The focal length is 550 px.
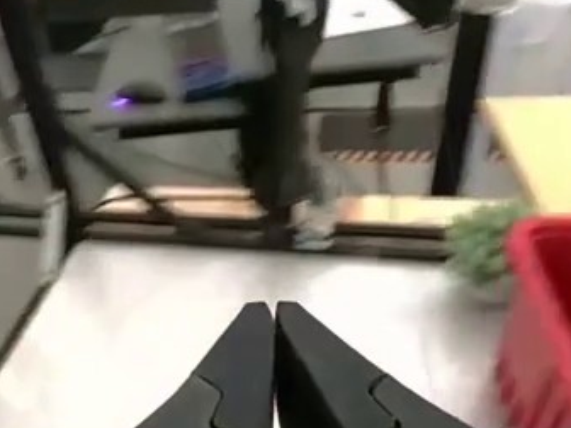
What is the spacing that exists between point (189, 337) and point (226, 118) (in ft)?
2.047

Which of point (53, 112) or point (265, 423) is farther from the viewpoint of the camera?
point (53, 112)

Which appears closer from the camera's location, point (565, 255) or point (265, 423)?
point (265, 423)

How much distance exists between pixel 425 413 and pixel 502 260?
2.624 ft

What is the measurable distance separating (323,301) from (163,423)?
857mm

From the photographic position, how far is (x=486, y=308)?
90.7 centimetres

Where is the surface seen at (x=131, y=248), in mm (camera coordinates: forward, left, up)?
(997, 287, -65)

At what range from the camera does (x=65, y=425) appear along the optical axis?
0.687 meters

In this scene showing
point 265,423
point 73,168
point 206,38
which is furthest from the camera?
point 206,38

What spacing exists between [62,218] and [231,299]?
1.168 ft

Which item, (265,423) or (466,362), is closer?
(265,423)

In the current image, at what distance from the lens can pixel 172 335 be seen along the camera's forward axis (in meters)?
0.827

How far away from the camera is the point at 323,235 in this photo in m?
0.994

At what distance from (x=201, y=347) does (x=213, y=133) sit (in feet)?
2.000

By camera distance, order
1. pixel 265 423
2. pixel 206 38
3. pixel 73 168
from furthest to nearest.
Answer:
pixel 206 38
pixel 73 168
pixel 265 423

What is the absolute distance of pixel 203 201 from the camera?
1080mm

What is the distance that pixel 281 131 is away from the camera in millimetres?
825

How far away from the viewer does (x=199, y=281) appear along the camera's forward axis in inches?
36.71

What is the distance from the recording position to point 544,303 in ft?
1.869

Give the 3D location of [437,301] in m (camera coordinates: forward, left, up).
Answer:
(0.914, -0.239, -0.141)

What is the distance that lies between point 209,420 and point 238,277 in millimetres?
892

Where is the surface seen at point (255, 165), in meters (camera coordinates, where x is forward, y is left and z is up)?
(0.877, 0.050, 0.076)

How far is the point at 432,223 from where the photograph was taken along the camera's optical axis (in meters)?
1.060
